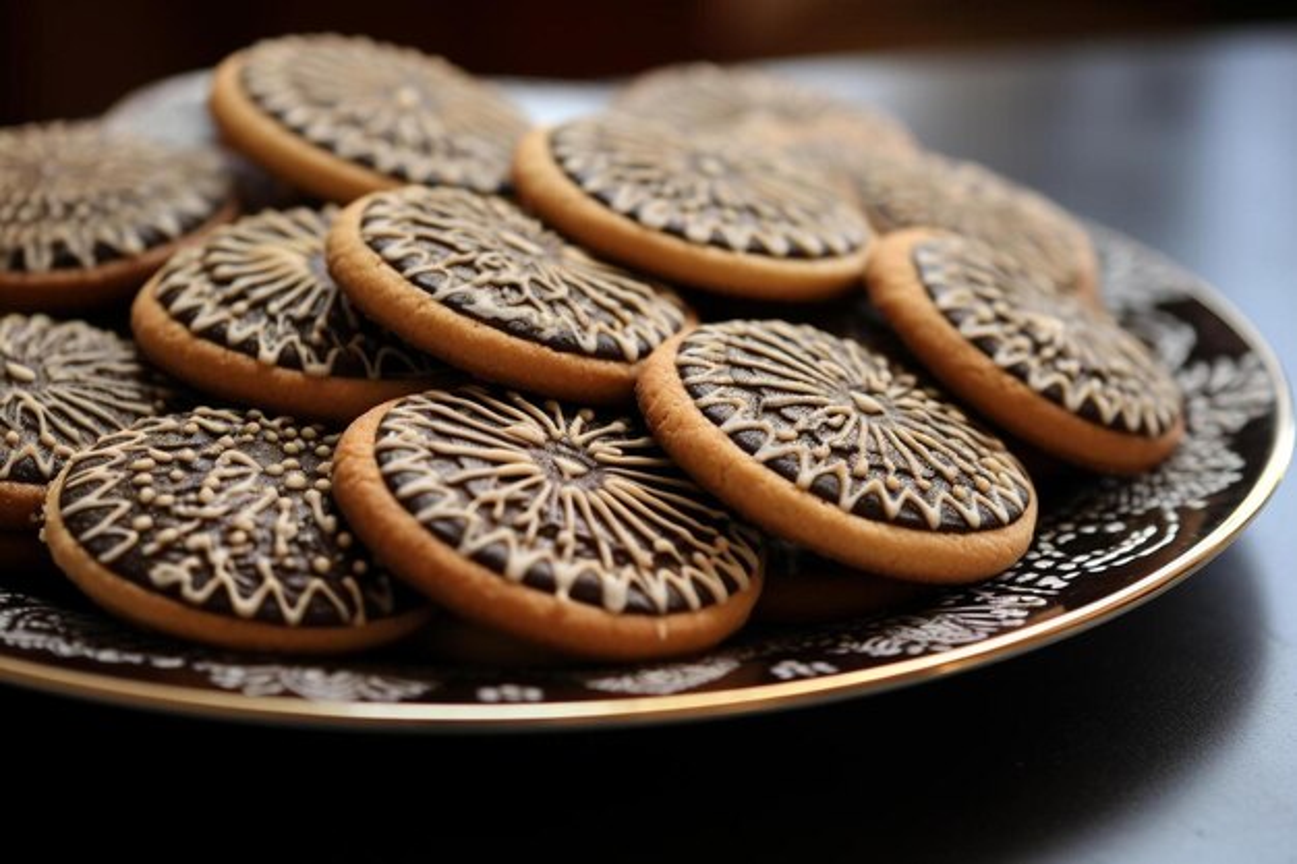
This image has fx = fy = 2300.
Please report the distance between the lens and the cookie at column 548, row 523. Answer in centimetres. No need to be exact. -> It's 32 centimetres away.
